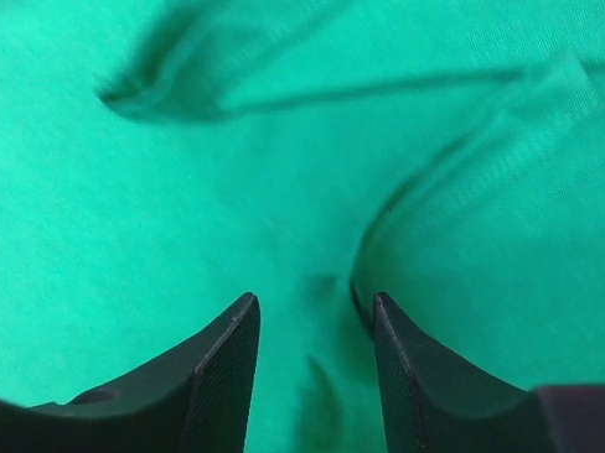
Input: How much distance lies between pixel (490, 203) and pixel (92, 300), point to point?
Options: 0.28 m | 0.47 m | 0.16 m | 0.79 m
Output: 0.16 m
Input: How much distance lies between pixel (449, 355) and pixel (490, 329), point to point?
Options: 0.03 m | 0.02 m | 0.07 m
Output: 0.07 m
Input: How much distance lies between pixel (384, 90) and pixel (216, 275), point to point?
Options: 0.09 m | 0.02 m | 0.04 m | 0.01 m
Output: 0.09 m
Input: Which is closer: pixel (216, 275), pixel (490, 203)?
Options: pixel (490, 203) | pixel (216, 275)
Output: pixel (490, 203)
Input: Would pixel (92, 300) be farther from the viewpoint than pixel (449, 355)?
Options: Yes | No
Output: Yes
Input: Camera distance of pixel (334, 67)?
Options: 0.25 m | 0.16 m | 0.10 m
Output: 0.16 m
